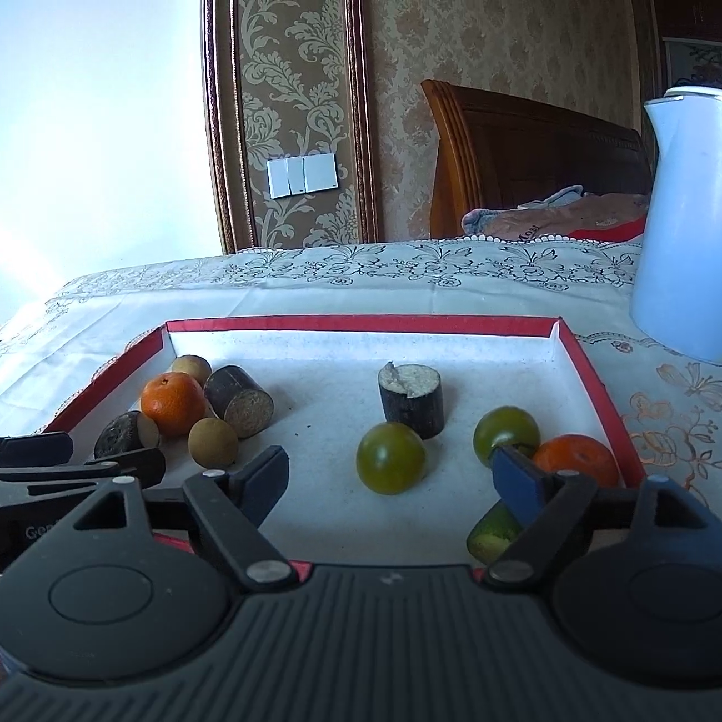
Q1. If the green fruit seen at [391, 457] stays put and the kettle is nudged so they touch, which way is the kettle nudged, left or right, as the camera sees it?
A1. left

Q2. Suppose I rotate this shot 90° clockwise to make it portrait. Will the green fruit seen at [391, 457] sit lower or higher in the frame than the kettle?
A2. higher

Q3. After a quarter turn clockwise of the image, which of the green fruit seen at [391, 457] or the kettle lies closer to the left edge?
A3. the green fruit

